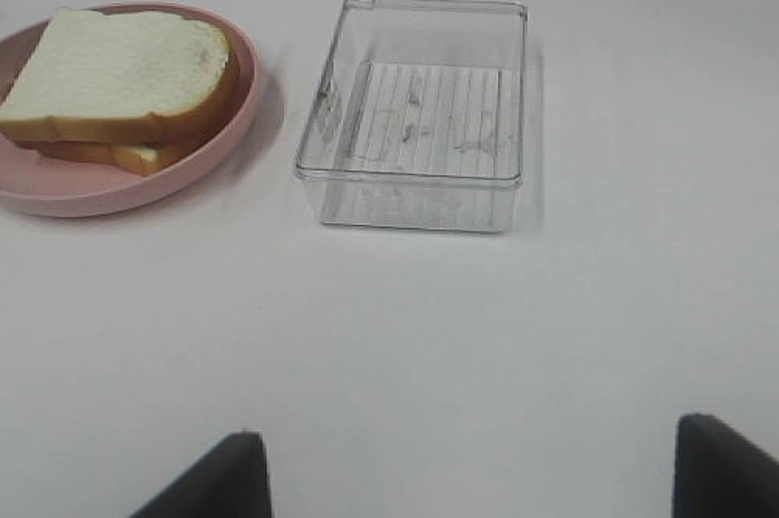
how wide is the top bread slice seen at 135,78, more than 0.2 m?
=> no
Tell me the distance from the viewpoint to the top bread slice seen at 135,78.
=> I'd say 48.4 cm.
